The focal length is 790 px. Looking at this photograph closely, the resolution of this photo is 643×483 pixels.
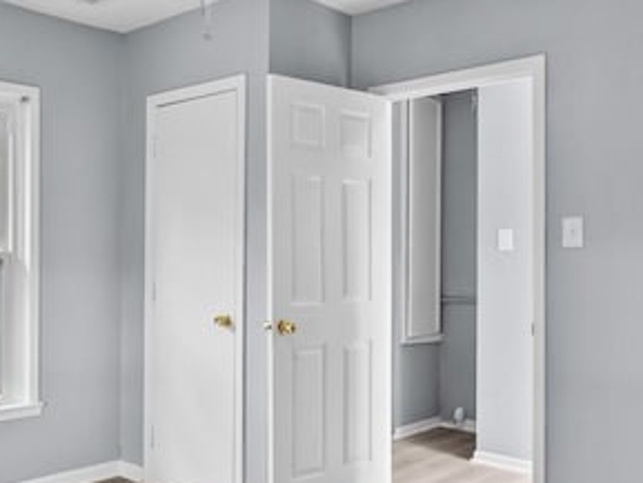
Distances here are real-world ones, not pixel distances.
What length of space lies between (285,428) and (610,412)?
139 centimetres

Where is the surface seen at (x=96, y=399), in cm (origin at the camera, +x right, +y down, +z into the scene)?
(-131, 92, 439)

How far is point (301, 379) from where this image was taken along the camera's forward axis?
3803mm

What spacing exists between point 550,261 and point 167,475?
227 cm

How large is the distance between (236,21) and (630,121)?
1879 millimetres

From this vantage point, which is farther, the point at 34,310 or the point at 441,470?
the point at 441,470

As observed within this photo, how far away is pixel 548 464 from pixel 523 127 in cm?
232

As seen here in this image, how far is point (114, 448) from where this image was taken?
4485 mm

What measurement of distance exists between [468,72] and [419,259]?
7.44 ft

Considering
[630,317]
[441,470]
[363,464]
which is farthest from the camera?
[441,470]

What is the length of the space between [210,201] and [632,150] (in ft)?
6.39

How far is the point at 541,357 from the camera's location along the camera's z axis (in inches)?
145

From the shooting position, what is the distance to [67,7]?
4064 mm

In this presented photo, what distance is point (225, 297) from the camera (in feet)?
13.1

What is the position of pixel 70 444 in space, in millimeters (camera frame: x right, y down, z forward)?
(-1418, 1142, 4232)

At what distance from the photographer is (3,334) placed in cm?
407

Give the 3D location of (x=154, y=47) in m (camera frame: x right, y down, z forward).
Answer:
(-0.96, -1.11, 4.43)

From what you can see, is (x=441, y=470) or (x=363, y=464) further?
(x=441, y=470)

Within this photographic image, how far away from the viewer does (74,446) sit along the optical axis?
14.0ft

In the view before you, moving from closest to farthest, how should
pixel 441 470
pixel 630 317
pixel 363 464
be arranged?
pixel 630 317
pixel 363 464
pixel 441 470

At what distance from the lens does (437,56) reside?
411 cm

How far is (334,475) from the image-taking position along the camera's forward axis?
3932mm

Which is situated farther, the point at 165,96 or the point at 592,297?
the point at 165,96
